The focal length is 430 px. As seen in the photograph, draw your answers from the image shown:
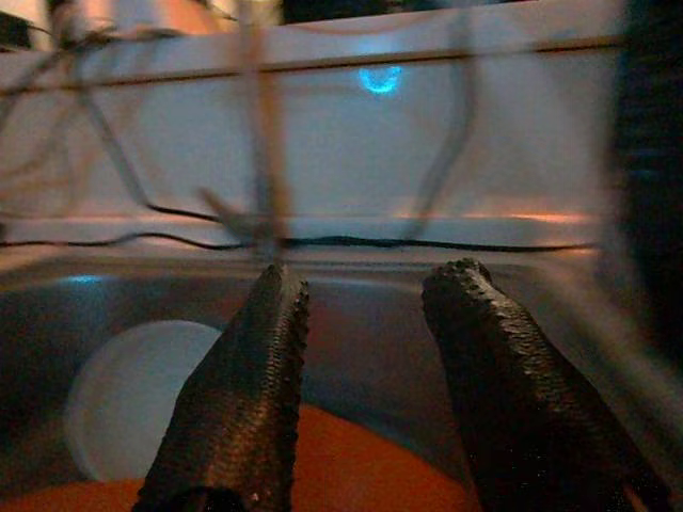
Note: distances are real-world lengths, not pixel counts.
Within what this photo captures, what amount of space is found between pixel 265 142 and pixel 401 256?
19.0cm

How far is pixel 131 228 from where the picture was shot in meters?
0.531

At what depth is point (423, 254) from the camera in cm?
42.3

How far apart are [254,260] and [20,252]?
315 millimetres

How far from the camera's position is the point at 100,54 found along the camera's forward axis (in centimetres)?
46.1

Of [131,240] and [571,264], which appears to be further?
[131,240]

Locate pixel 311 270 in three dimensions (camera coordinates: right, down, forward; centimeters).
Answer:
(-2.6, 1.7, 41.1)

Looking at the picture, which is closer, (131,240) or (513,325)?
(513,325)

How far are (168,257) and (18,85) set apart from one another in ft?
0.887

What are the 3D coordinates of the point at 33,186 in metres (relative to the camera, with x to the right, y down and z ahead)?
(-0.393, -0.086, 0.548)

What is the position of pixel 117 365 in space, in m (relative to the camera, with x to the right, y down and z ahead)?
(-0.218, 0.112, 0.421)

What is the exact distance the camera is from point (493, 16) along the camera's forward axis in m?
0.371

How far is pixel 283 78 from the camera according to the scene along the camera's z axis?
42.9 cm

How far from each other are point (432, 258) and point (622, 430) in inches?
13.88

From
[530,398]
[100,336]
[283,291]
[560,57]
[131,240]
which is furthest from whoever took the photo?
[131,240]

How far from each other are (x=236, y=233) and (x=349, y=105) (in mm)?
191

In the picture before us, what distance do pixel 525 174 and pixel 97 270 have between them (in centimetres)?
45.1

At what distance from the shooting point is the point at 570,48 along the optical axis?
36.9 cm

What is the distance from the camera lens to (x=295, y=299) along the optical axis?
85 millimetres

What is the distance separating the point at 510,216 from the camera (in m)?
0.428

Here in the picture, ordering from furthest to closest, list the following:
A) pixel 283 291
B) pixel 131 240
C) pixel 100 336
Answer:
pixel 131 240 → pixel 100 336 → pixel 283 291

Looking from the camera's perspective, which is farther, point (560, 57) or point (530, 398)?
point (560, 57)

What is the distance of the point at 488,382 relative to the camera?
0.232 feet
